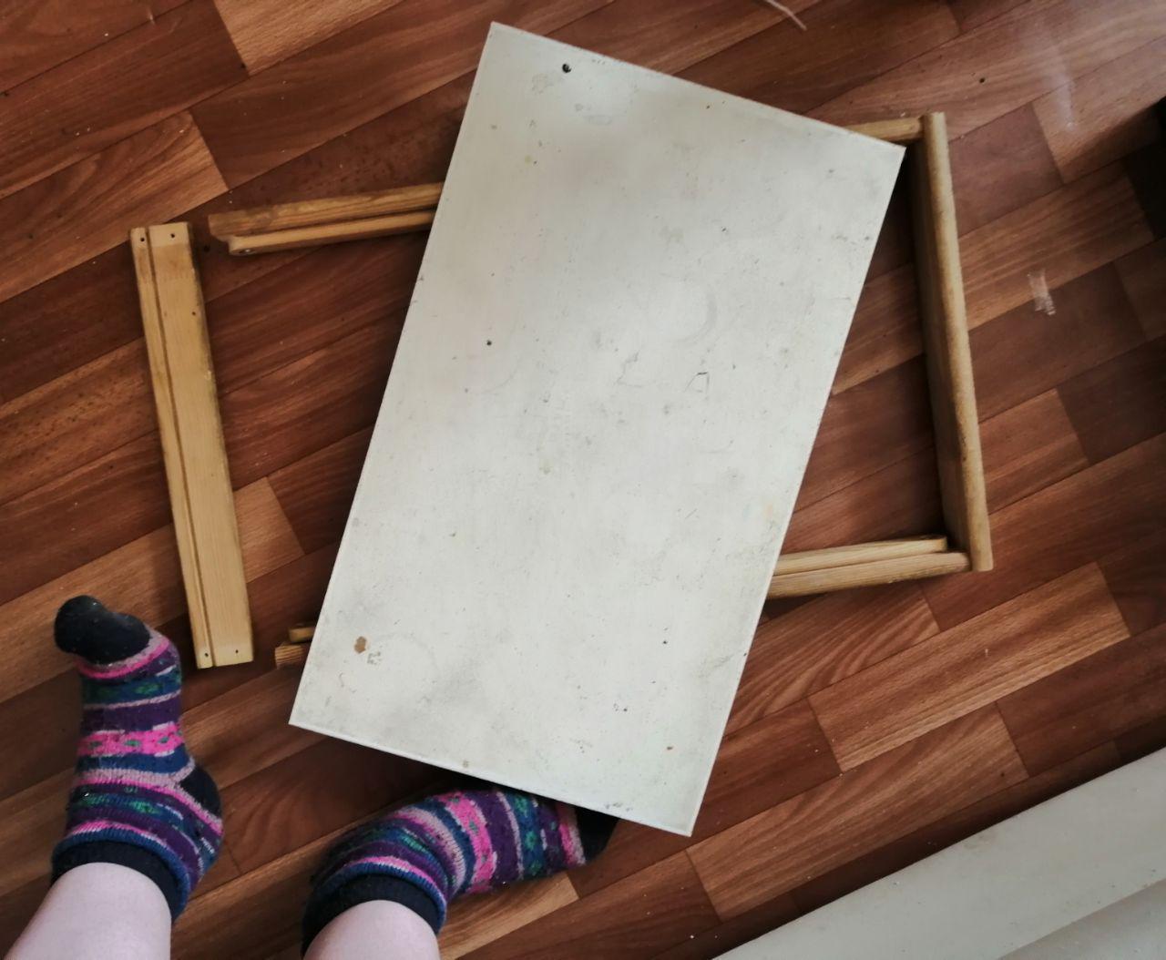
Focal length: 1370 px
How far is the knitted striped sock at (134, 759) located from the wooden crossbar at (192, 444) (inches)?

10.2 in

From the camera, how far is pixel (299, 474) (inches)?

45.2 in

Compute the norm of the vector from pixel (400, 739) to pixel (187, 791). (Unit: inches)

7.3 in

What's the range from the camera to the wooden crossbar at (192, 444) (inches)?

44.4 in

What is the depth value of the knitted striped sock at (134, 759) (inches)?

43.6 in

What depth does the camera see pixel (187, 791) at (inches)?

44.2 in

